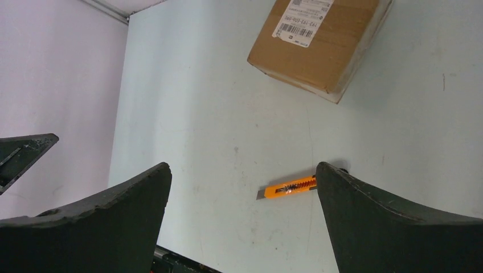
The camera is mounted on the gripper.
### What is the separation between the fingertips and the box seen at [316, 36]?
About 12.2 inches from the box.

